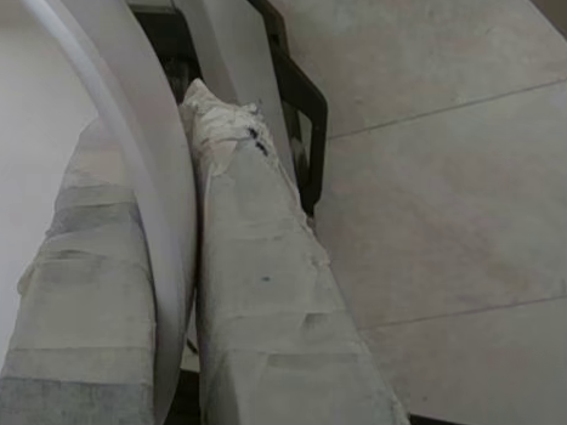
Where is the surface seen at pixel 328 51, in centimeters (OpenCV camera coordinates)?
(6.2, -23.7, 118.9)

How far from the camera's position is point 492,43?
1.173 m

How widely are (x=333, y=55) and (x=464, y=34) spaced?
0.586 ft

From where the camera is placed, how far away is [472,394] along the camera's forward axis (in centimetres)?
143.8

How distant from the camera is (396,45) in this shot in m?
1.180

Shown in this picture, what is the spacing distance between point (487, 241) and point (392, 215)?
144 millimetres

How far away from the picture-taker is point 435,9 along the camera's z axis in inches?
45.46

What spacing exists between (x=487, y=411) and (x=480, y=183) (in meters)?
0.417

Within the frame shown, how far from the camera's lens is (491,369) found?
4.635 feet

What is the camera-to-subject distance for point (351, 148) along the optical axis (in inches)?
49.34

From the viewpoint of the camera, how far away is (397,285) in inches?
53.36

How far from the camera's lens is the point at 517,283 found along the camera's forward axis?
133.6cm

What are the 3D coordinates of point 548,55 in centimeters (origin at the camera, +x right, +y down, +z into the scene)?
(35.4, -21.8, 117.5)

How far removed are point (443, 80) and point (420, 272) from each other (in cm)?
31.9

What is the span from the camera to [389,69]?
1.198 m

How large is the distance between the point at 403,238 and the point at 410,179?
4.06 inches

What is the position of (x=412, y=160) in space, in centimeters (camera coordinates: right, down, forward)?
(18.6, -7.9, 125.8)

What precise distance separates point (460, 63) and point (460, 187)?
0.193m
